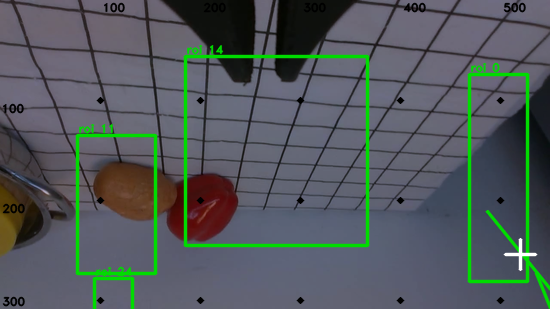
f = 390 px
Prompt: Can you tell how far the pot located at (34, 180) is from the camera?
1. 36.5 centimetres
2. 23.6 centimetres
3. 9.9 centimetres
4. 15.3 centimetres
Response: 1

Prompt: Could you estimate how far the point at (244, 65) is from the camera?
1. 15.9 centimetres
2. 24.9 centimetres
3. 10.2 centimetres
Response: 3

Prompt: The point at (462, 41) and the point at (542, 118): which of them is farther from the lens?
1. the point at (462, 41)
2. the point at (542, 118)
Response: 2

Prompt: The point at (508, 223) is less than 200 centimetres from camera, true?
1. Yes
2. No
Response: 1

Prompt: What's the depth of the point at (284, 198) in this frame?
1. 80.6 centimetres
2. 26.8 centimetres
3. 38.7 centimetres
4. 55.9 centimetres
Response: 4

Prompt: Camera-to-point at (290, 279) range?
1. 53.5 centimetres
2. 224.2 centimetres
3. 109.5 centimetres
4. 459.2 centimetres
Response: 1

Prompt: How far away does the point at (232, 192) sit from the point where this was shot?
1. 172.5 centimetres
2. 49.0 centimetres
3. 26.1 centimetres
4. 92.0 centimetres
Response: 2

